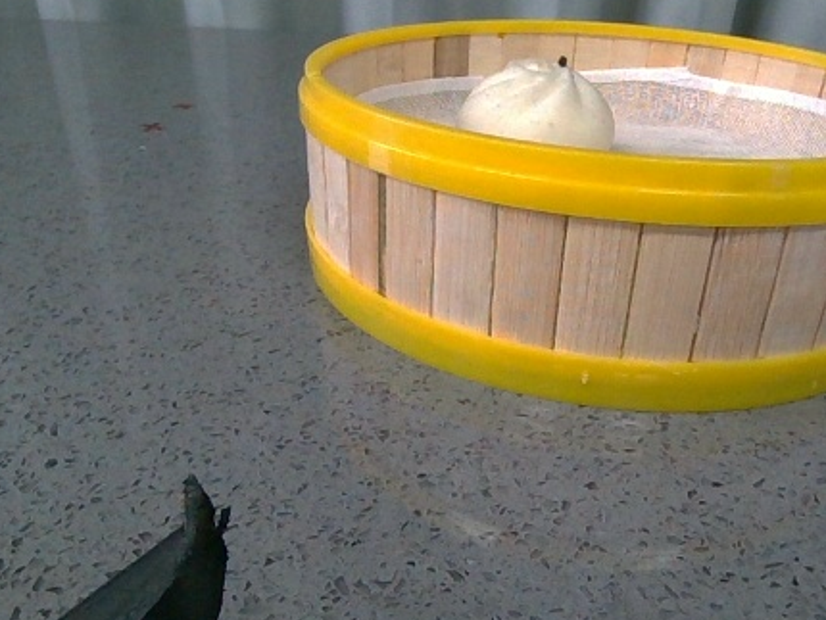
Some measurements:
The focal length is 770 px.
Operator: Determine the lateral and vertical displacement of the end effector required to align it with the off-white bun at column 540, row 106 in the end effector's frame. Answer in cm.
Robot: Right: 1.6 centimeters; up: 2.0 centimeters.
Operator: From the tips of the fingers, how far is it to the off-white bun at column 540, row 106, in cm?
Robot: 19.7 centimeters.
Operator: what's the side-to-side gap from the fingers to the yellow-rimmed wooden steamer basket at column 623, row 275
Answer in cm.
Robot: Right: 3.0 centimeters.
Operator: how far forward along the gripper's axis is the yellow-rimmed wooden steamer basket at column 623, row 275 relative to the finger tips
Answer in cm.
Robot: 10.1 centimeters.
